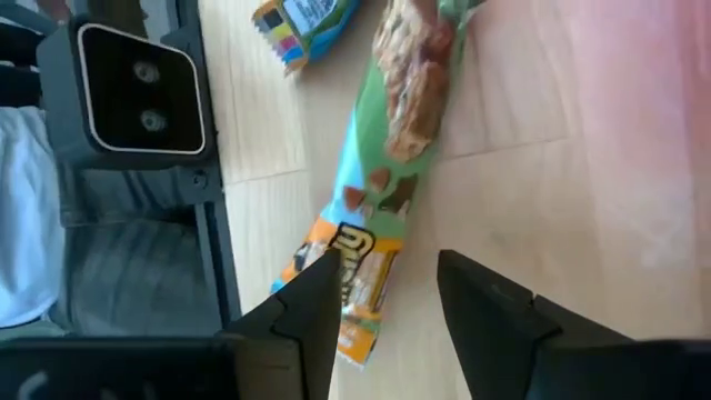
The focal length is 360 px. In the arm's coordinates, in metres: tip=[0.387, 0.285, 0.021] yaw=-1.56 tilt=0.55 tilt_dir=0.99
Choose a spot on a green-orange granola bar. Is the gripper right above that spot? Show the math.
Green-orange granola bar: at (383, 167)
Going straight down, the gripper lands at: (398, 259)
Error right in the image ≈ -0.002 m
Error up in the image ≈ 0.028 m
Image right, in the arm's axes = (cos(yaw), sin(yaw)) = (cos(-1.56), sin(-1.56)) = (0.011, -1.000)
Image up, in the arm's axes = (-sin(yaw), cos(yaw)) = (1.000, 0.011)
Move = error right × image right + error up × image up = -0.002 × (0.011, -1.000) + 0.028 × (1.000, 0.011) = (0.028, 0.002) m
Target = tip + move = (0.387, 0.285) + (0.028, 0.002) = (0.415, 0.287) m
Distance to move = √(0.028² + 0.002²) = 0.028 m
Lined up (within 0.02 m)? 0.028 ≥ 0.02, so no
